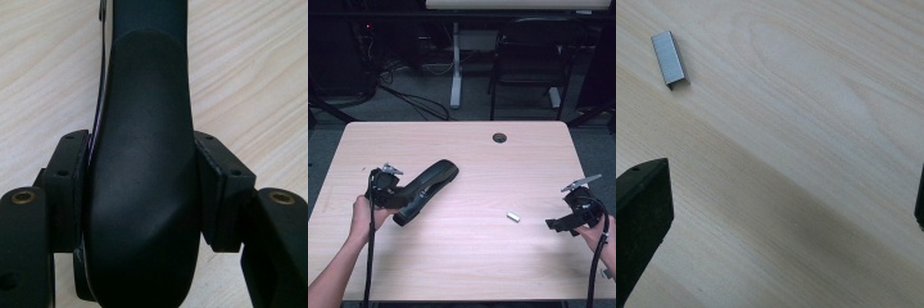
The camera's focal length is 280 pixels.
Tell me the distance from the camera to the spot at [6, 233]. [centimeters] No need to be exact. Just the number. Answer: 6
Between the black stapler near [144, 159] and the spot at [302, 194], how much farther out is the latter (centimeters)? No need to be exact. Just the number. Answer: 10
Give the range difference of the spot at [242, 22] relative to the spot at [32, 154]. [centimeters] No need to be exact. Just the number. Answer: 7
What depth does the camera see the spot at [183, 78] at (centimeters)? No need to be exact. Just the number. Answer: 11
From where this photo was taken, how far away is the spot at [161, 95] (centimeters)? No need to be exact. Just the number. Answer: 10
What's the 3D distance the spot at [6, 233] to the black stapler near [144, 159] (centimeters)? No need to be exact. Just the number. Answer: 5
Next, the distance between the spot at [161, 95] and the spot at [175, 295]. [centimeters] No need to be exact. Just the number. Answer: 7
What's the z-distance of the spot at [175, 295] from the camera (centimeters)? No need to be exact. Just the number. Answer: 9
